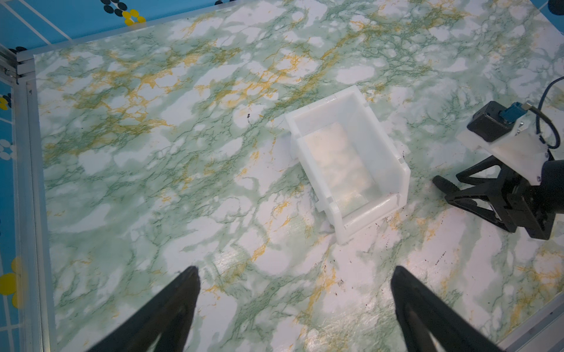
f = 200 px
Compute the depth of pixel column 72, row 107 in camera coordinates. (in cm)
Somewhere near 33.9cm.

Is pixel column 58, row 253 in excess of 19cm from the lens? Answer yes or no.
yes

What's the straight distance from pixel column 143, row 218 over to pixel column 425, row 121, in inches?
Just about 20.1in.

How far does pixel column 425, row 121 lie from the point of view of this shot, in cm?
It's 37.9cm away.

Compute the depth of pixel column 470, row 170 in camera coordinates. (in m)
Pixel column 470, row 170 sits about 0.310m away.

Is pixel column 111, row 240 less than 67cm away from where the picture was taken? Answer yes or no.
yes

